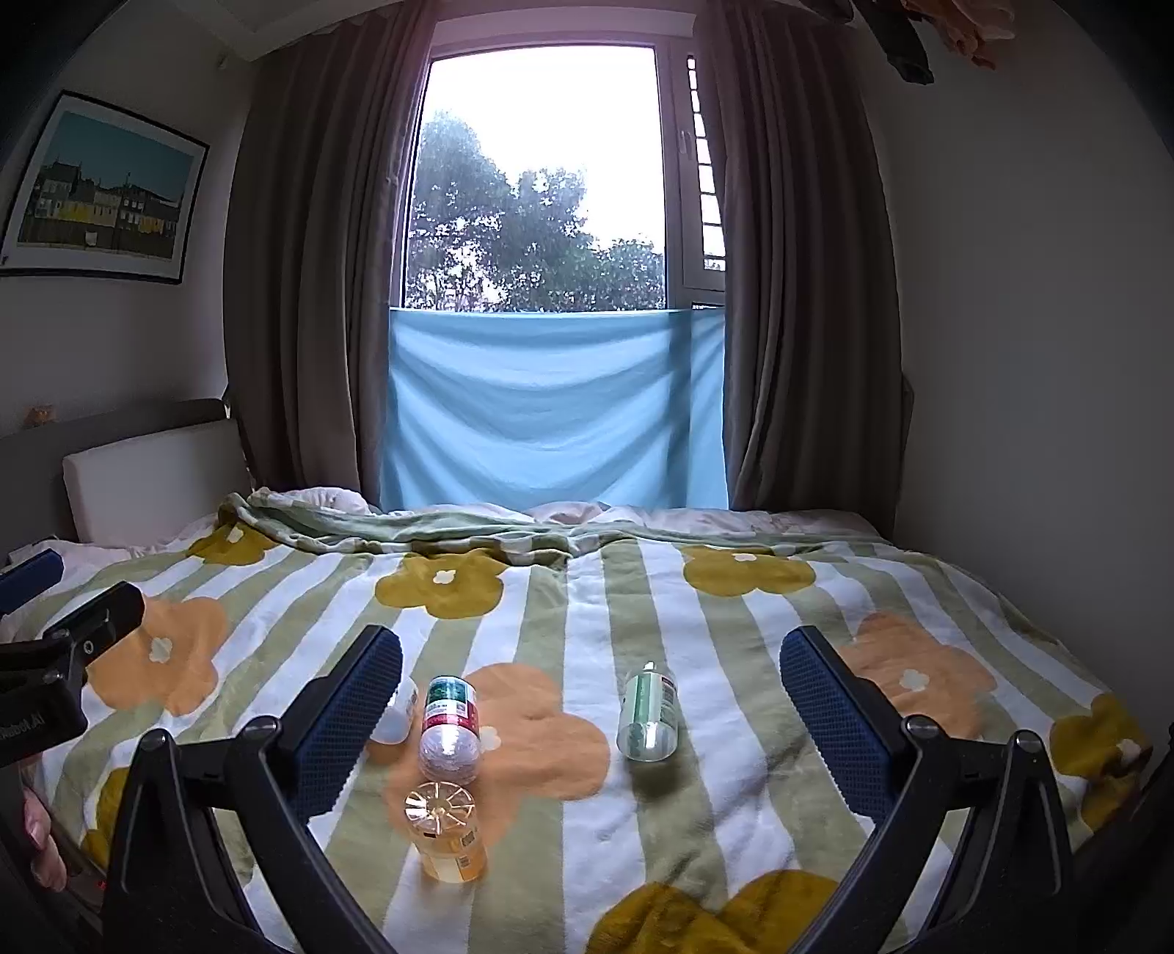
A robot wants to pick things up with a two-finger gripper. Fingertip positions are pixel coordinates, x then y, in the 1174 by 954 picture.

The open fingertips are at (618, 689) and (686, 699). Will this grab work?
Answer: Yes

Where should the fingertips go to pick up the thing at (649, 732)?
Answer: [[611, 714], [683, 720]]

